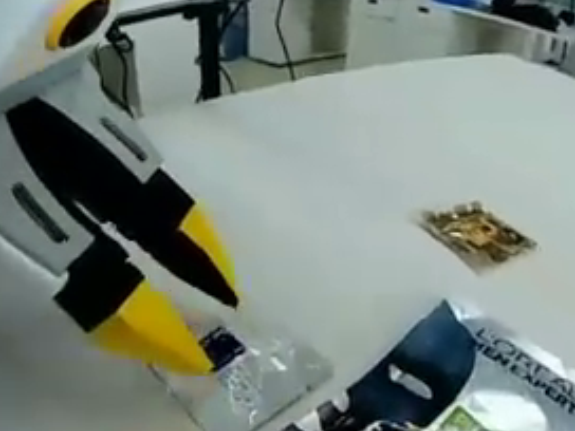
How far does the spot at column 104, row 20 lie from the point of view of this shot (cm)?
Answer:
13.5 cm
How far does the spot at column 20, row 298 lie from the point of view of this shot (cm)?
Answer:
23.3 cm
How far does the spot at column 518, row 20 lie from the point of view of this shot (cm)?
Answer:
213.9 cm
How far does the spot at column 252, row 148 lie from the point of view of this shot (cm)?
Answer:
40.7 cm
How far does the spot at column 356, row 144 lie from the point of view of this shot (cm)?
Answer:
41.9 cm
